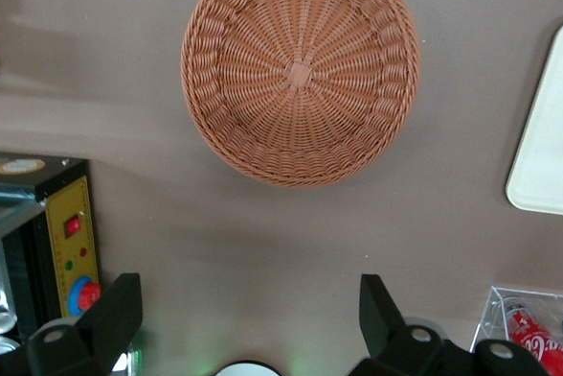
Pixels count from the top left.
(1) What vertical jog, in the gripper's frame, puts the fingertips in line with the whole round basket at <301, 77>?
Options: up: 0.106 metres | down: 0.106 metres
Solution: up: 0.106 metres
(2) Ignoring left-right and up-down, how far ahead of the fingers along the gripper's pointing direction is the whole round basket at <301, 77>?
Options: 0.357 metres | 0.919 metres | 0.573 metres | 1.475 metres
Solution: 0.357 metres
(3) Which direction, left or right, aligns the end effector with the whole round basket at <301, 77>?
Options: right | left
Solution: right
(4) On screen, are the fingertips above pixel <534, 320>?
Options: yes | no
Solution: yes
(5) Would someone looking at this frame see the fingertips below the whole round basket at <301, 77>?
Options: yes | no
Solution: yes
